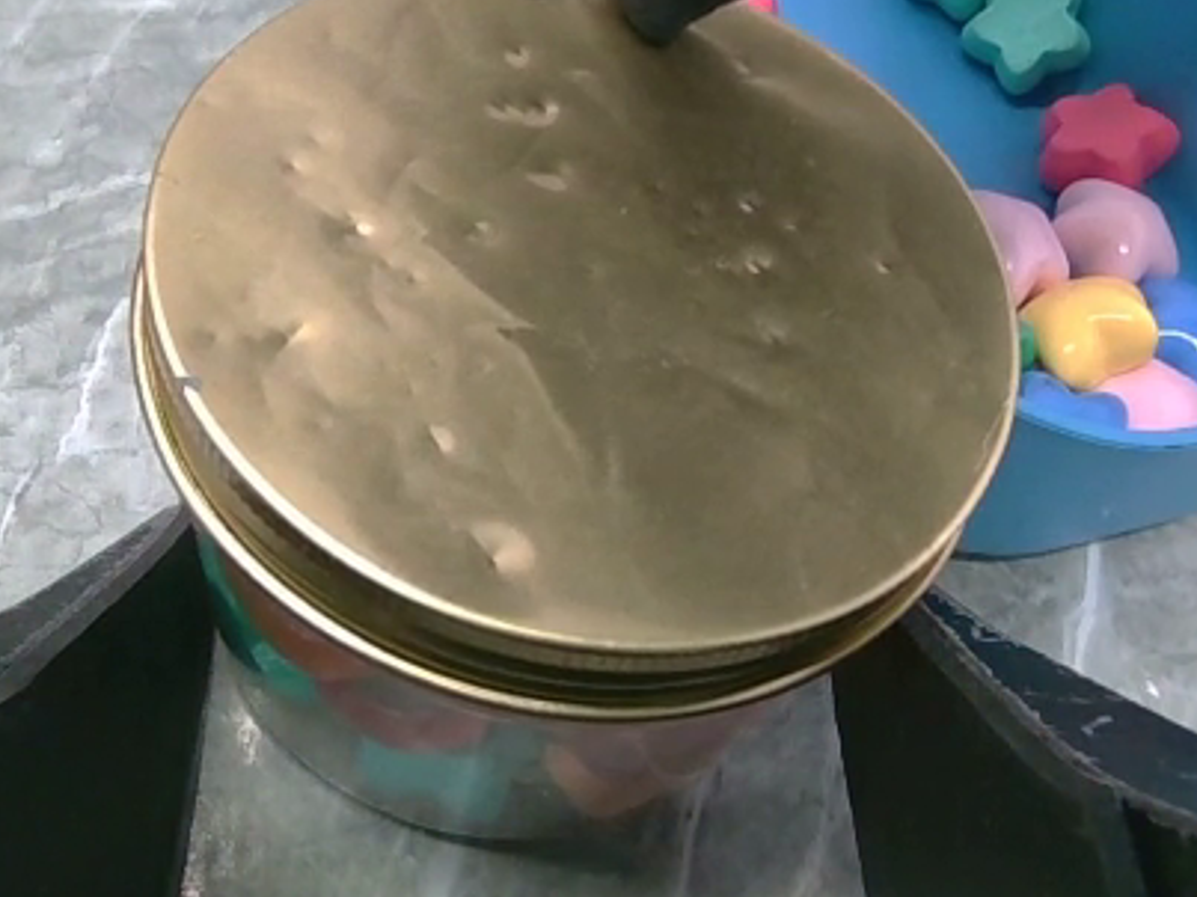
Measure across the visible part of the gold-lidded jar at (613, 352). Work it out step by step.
Physical size ≈ 7.9 cm
Endpoints: (187, 503), (980, 224)
Size in the image = √((980 − 187)² + (503 − 224)²) = 841 px
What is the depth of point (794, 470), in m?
0.098
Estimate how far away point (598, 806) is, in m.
0.130
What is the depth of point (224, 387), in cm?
9.2
